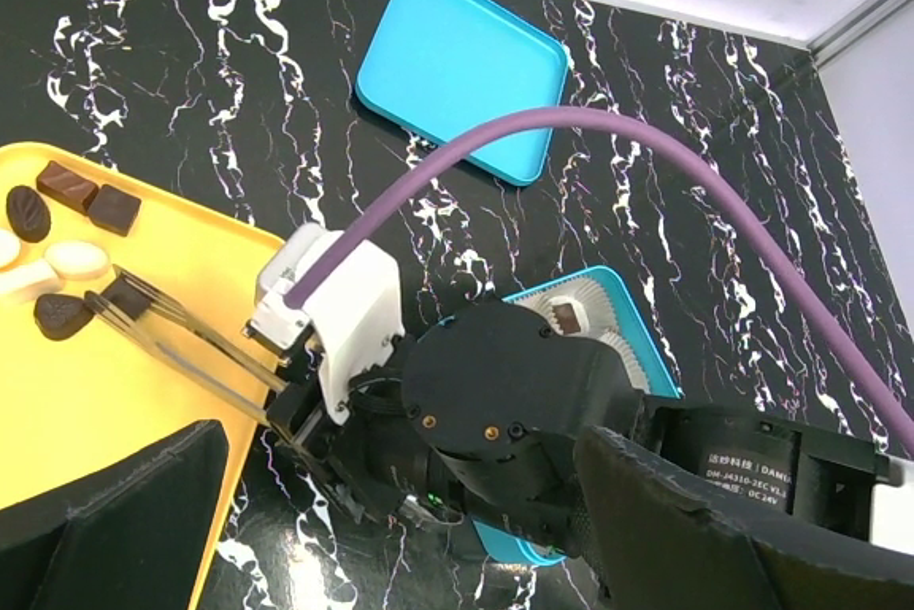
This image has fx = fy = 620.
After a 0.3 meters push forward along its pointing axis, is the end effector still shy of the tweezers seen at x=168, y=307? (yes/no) No
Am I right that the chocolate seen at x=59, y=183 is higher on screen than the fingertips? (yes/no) Yes.
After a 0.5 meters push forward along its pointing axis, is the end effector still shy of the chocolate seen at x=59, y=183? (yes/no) No
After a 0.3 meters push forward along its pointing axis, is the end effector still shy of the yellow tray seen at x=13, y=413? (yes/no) No
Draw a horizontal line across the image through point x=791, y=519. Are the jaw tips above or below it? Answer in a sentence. The jaw tips appear above point x=791, y=519 in the image.
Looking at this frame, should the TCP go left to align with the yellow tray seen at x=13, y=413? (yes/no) Yes
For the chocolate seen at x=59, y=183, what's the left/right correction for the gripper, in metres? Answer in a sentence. Relative to the jaws, the side-to-side position of the chocolate seen at x=59, y=183 is 0.231 meters left.
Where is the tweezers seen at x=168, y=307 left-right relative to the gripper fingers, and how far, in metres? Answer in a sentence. In the left-right direction, the tweezers seen at x=168, y=307 is displaced from the claw by 0.163 meters left.
